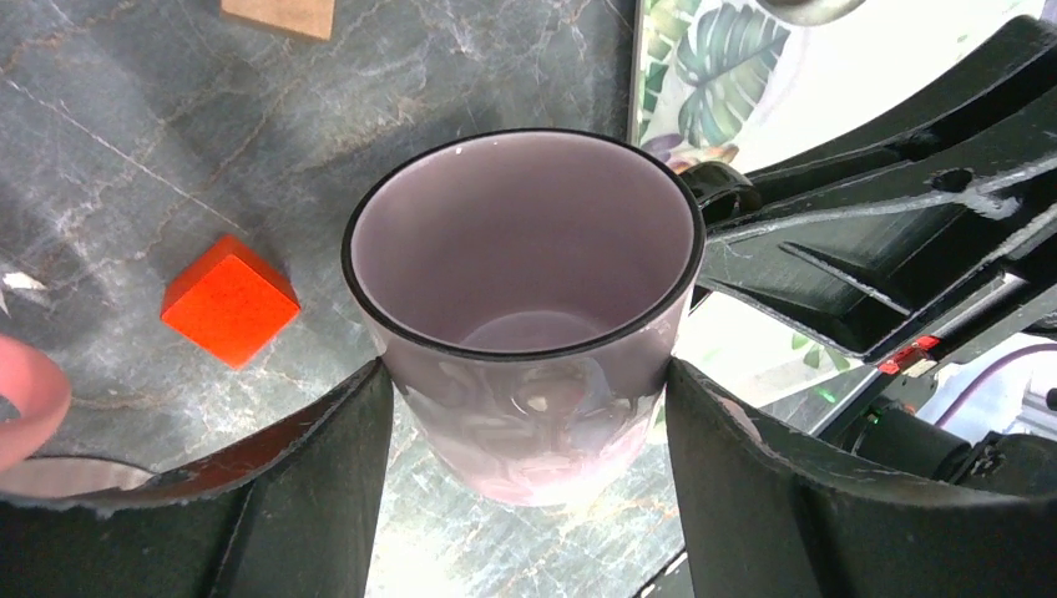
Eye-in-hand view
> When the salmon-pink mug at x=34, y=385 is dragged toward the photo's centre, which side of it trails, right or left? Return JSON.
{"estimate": "left"}
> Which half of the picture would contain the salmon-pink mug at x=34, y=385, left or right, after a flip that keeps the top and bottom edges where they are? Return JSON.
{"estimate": "right"}
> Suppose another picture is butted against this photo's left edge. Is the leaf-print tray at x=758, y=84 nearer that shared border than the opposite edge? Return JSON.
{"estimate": "no"}
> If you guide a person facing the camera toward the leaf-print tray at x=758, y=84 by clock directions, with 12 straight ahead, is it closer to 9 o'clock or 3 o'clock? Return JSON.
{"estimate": "9 o'clock"}
